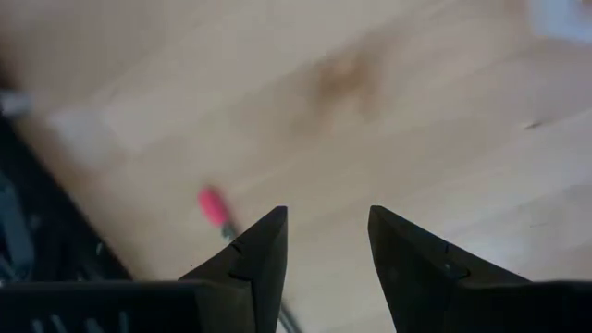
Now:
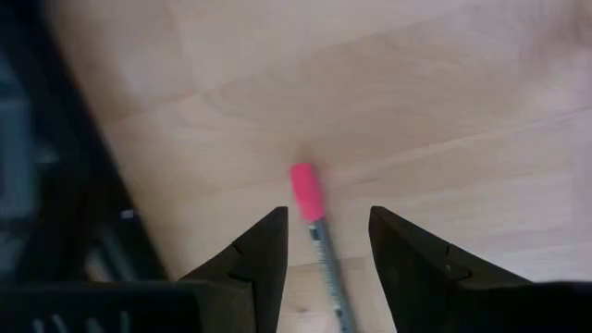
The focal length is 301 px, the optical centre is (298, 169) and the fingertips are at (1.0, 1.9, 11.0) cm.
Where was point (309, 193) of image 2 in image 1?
[216, 208]
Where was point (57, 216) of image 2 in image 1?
[48, 260]
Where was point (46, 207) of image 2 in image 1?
[39, 255]
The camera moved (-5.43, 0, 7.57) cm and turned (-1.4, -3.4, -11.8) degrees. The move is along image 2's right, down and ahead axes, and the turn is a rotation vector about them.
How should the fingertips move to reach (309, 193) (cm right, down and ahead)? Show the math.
Match in image 1: (216, 208)
Lens distortion: small
With the camera's turn undone = (216, 208) rotated by (1.4, 3.4, 11.8) degrees = (230, 185)
Disparity in x = 230 - 309 = -79 px
Pixels from centre = 230 - 298 = -68 px
Depth = (focal length × move right - pixels from centre × move ahead) / disparity = (301 × (-5.43) - (-68) × 7.57) / (-79) = (-1634.43 - (-514.76)) / (-79) = -1119.67 / (-79) = 14.2 cm
Right of the camera = (x - centre x) × depth / focal length = (309 - 298) × 14.2 / 301 = 0.5 cm
Down from the camera = (y - centre y) × depth / focal length = (193 - 169) × 14.2 / 301 = 1.1 cm
From the fingertips = (right, down, depth) - fingertips = (0.5, 1.1, 14.2) - (1.0, 1.9, 11.0) = (-0.5, -0.8, 3.2) cm
Is that point where the fingertips would close? no
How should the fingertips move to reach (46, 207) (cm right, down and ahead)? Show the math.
Match in image 1: (39, 255)
Lens distortion: small, but the parallax is too slight for a reliable depth
Depth ≈ 13.3 cm
Right of the camera ≈ -11.3 cm
Down from the camera ≈ 1.7 cm
From the fingertips = (right, down, depth) - fingertips = (-11.3, 1.7, 13.3) - (1.0, 1.9, 11.0) = (-12.3, -0.2, 2.3) cm
Is that point where the fingertips would close? no
